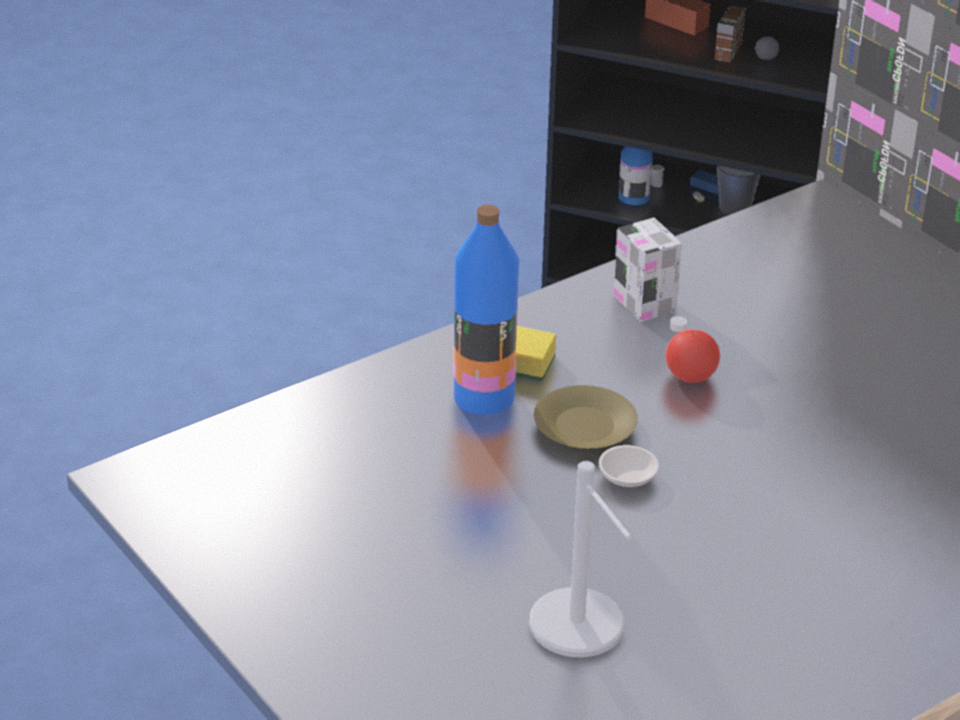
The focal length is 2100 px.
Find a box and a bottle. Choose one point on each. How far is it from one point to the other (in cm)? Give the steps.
Box: pixel (647, 269), depth ≈ 310.5 cm
Bottle: pixel (485, 317), depth ≈ 286.8 cm
Difference in the image plane ≈ 25.2 cm
Depth difference = 310.5 − 286.8 = 23.7 cm
Total distance = √(difference in the image plane² + depth difference²) = √(25.2² + 23.7²) = 34.6 cm
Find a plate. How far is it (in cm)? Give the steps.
Location: (585, 416)
Edge pixels: (534, 416), (637, 416)
Span in the image = 637 − 534 = 103 px
Real span ≈ 14.4 cm
Distance from the camera = focal length × real span / span in the image = 2100 × 14.4 / 103 = 293.6 cm
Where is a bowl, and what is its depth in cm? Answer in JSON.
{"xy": [628, 465], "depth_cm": 287.1}
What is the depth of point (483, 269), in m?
2.829
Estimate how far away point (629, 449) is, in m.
2.877
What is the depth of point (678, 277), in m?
3.144
